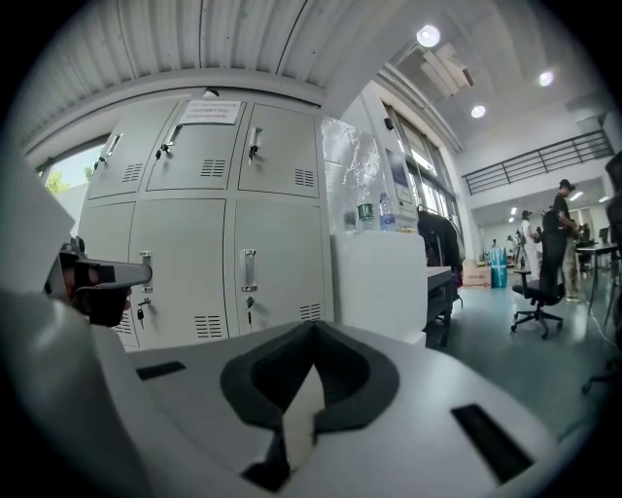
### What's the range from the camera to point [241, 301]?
Maybe 355 millimetres.

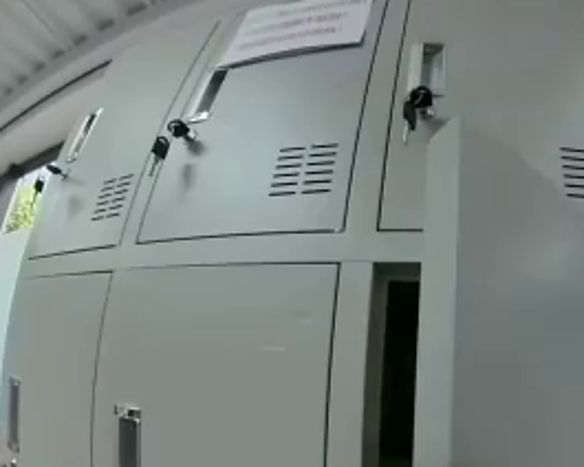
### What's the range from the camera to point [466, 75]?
Maybe 340 millimetres.

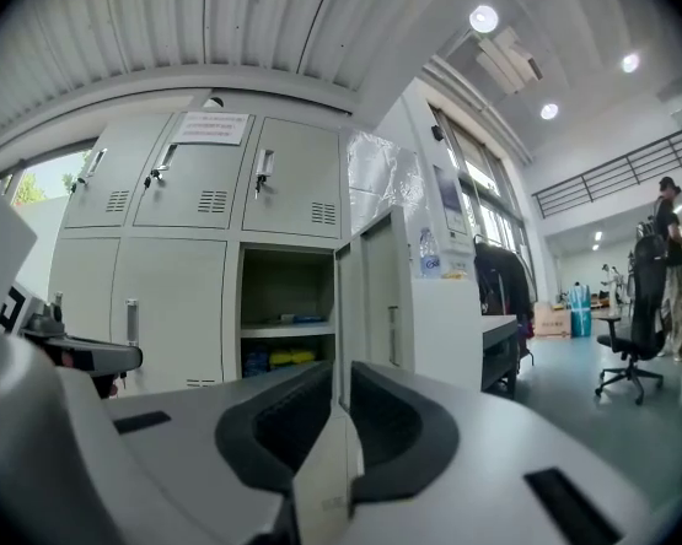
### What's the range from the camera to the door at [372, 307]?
Maybe 335 millimetres.

